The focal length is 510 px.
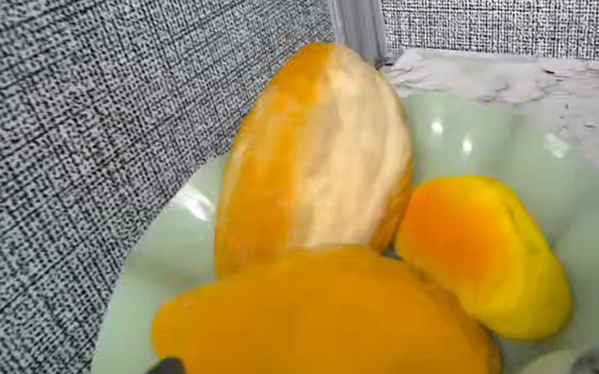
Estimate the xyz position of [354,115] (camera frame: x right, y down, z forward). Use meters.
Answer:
(0.028, -0.033, 0.249)

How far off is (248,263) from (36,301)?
0.515ft

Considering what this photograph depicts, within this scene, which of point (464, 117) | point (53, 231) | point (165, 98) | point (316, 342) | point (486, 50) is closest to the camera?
point (316, 342)

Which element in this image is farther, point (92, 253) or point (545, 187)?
point (92, 253)

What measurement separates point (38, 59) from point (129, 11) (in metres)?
0.060

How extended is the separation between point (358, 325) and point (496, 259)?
0.062 m

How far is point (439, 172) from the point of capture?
0.948ft

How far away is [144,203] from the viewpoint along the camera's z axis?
38.2cm

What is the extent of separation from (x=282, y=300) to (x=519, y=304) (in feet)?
0.305

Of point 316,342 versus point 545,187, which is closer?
point 316,342

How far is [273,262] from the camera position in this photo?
227mm

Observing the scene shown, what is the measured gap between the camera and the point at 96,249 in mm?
363

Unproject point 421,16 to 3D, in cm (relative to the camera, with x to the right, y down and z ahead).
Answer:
(12.9, -16.8, 50.8)

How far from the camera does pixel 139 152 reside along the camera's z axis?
371 millimetres

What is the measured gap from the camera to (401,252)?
10.07 inches

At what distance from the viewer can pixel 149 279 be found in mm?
254

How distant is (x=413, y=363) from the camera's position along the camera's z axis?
0.644ft

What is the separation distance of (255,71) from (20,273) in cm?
20.3

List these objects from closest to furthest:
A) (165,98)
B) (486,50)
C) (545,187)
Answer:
(545,187) < (165,98) < (486,50)

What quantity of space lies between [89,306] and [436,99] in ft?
0.788

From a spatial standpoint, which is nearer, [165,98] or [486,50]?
[165,98]

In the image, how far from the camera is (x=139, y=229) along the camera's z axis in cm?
38.1

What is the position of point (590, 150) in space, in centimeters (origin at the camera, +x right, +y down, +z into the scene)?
(19.7, -2.0, 31.2)
